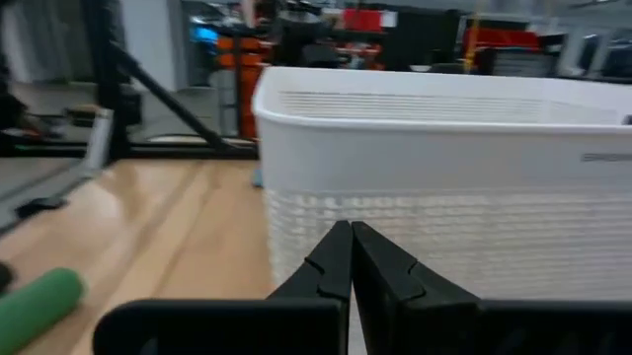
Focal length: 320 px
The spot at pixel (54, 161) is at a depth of 64.6 centimetres.
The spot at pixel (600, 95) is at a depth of 33.2 centimetres.
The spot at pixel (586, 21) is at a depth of 405.5 centimetres.
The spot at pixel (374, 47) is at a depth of 209.9 centimetres.
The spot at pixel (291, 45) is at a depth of 49.6 centimetres.
